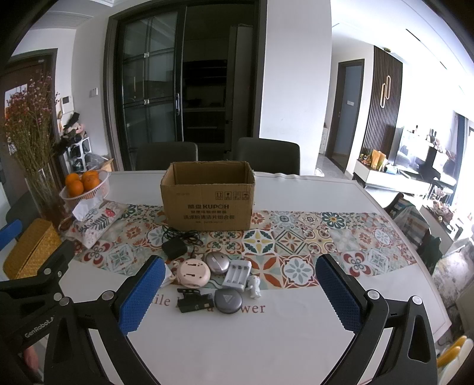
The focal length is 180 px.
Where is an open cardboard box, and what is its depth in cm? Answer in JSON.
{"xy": [207, 201], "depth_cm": 43.6}
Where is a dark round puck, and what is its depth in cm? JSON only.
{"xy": [228, 301], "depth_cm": 31.2}
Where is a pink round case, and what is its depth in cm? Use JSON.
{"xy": [194, 272], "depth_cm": 35.3}
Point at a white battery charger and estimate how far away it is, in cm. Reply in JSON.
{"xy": [237, 274], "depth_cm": 38.1}
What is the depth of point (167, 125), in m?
1.58
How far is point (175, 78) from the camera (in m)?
1.30
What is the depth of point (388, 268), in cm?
38.4
